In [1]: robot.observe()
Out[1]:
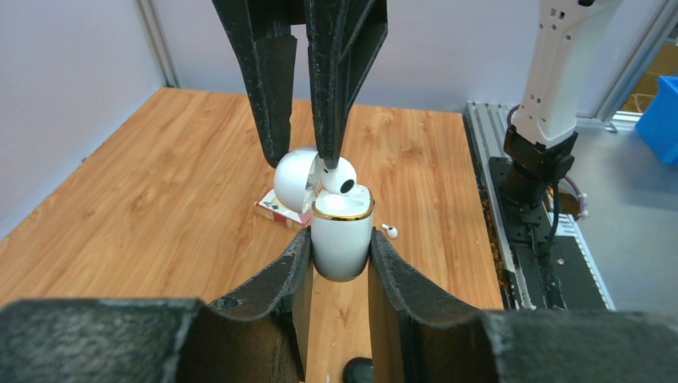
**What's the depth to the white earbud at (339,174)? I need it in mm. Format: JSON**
{"answer_mm": 127}

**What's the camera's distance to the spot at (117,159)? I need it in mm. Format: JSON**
{"answer_mm": 627}

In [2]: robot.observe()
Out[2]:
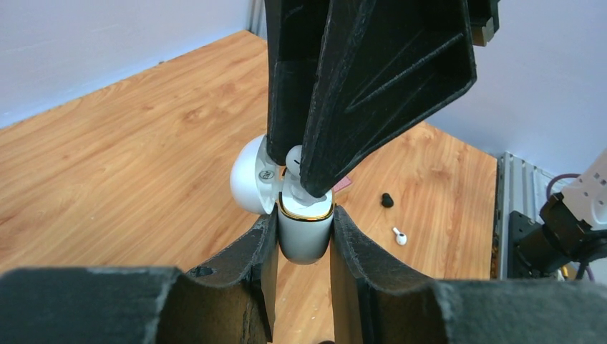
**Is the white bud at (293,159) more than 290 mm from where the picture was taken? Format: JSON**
{"answer": false}

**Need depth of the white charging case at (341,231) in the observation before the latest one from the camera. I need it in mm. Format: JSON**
{"answer_mm": 117}

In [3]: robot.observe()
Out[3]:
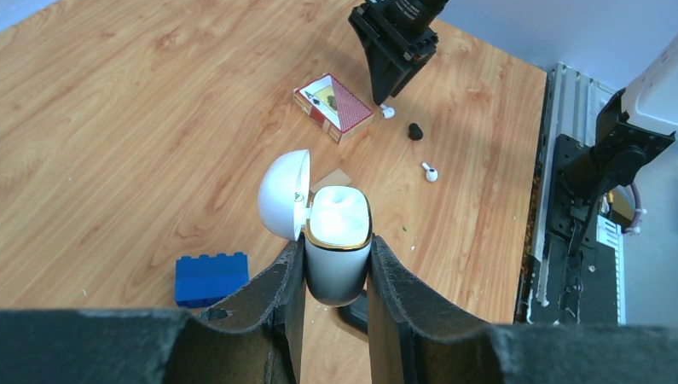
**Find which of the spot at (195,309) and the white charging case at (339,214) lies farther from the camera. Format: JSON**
{"answer": "spot at (195,309)"}

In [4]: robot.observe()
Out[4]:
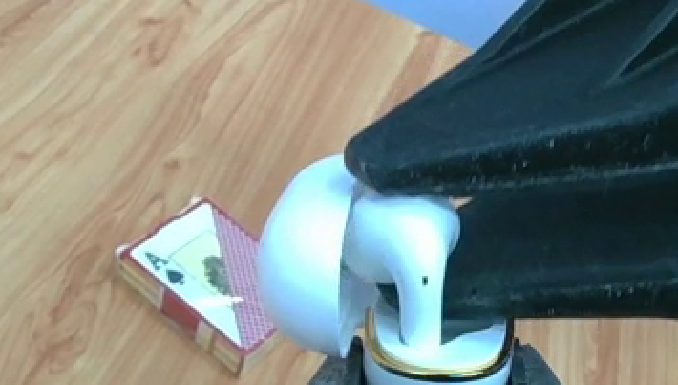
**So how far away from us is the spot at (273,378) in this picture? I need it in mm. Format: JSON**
{"answer_mm": 450}

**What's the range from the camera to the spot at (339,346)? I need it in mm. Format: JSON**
{"answer_mm": 115}

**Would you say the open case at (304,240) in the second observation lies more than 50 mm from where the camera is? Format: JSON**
{"answer": true}

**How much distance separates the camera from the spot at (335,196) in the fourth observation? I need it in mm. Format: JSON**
{"answer_mm": 121}

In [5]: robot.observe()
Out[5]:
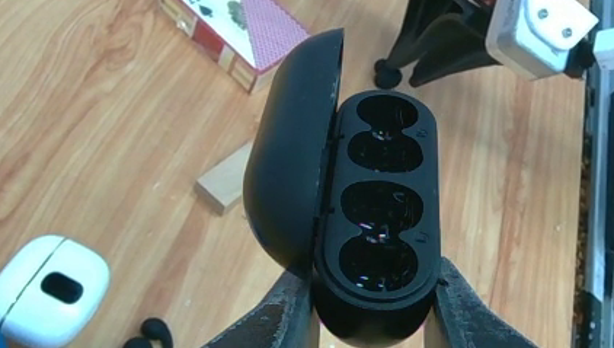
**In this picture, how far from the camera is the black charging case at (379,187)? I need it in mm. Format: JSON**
{"answer_mm": 128}

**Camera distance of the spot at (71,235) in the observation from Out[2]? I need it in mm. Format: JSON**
{"answer_mm": 356}

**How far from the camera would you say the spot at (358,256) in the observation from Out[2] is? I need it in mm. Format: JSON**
{"answer_mm": 89}

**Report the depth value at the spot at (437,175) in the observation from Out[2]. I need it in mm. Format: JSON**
{"answer_mm": 606}

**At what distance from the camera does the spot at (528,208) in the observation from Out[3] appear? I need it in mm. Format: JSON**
{"answer_mm": 511}

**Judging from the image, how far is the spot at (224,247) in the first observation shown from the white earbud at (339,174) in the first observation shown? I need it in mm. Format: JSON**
{"answer_mm": 416}

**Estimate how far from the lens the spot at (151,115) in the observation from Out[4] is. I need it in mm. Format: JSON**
{"answer_mm": 563}

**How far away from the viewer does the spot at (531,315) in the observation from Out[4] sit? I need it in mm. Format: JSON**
{"answer_mm": 118}

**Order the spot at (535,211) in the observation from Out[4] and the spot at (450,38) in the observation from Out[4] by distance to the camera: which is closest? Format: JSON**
{"answer": "spot at (535,211) in the observation from Out[4]"}

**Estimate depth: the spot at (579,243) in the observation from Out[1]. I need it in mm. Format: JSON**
{"answer_mm": 519}

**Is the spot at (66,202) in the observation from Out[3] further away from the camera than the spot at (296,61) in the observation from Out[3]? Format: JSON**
{"answer": false}

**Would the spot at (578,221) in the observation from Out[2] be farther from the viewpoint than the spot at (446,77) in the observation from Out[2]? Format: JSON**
{"answer": true}

